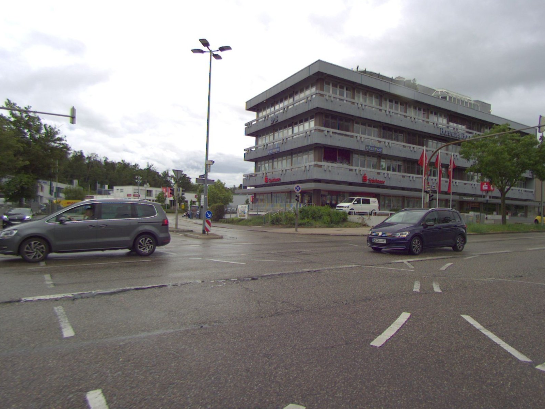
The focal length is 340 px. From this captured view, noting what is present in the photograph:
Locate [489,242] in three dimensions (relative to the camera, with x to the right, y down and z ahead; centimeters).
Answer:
(998, 169, 1597)

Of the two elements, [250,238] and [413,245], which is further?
[250,238]

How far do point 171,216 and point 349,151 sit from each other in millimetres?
34791

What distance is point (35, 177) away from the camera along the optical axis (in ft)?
136

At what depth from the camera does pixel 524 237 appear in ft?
63.6

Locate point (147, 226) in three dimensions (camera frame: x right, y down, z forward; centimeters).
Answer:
(-396, 67, 1042)

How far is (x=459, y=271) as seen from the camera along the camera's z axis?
8233mm

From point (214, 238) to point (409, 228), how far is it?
8.36 meters

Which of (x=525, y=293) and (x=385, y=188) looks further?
(x=385, y=188)

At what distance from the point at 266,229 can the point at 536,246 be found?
16.7 m

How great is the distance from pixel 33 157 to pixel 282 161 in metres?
31.3

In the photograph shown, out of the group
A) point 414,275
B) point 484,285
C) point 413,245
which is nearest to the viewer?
point 484,285

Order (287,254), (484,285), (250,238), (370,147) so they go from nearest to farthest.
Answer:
(484,285), (287,254), (250,238), (370,147)

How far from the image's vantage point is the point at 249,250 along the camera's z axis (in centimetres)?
1150

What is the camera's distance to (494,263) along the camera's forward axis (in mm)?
9541

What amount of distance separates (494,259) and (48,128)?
46.2m

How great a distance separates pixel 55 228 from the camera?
9.06m

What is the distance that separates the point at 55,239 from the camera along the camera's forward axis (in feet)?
30.0

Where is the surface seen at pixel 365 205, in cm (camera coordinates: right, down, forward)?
(977, 8, 3581)

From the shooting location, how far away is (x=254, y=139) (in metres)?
52.3

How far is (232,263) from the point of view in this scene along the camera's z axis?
28.9ft

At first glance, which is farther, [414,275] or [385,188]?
[385,188]

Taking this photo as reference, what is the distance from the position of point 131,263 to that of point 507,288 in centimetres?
951
